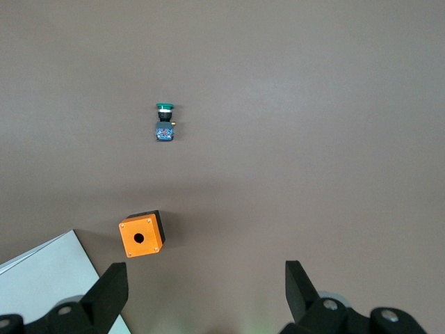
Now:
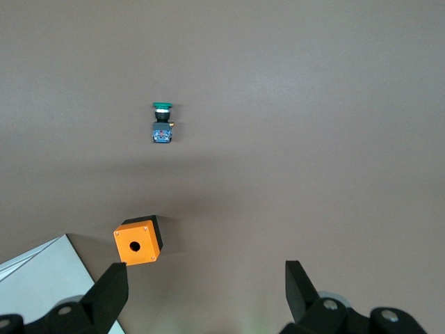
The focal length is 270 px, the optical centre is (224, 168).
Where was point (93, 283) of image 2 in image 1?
[97, 279]
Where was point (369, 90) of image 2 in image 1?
[355, 90]
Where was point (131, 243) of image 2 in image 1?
[135, 235]
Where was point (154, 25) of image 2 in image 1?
[157, 34]
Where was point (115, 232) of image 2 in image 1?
[120, 225]
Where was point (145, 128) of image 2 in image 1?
[149, 127]
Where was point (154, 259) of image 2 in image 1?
[157, 251]
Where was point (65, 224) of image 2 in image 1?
[72, 220]
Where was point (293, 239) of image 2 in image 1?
[289, 232]
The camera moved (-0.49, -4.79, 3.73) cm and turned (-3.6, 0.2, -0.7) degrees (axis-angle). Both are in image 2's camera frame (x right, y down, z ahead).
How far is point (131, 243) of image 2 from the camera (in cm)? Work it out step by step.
Same point in image 1: (135, 235)
Lens distortion: small
Corrected for the turn = (135, 235) rotated by (3.6, -0.2, 0.7) degrees = (134, 216)
Shift in y = 216 - 243 = -27 px
Pixels from centre = 216 - 168 = 48 px
Depth = (focal length · move down - pixels from centre · move ahead) / shift = (270 · (-4.79) - 48 · 3.73) / (-27) = (-1293.3 - 179.04) / (-27) = -1472.34 / (-27) = 54.5 cm
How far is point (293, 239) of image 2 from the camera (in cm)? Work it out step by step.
Same point in image 1: (289, 232)
Lens distortion: small
Corrected for the turn = (289, 232) rotated by (3.6, -0.2, 0.7) degrees = (287, 215)
Shift in y = 215 - 239 = -24 px
Pixels from centre = 215 - 168 = 47 px
Depth = (focal length · move down - pixels from centre · move ahead) / shift = (270 · (-4.79) - 47 · 3.73) / (-24) = (-1293.3 - 175.31) / (-24) = -1468.61 / (-24) = 61.2 cm
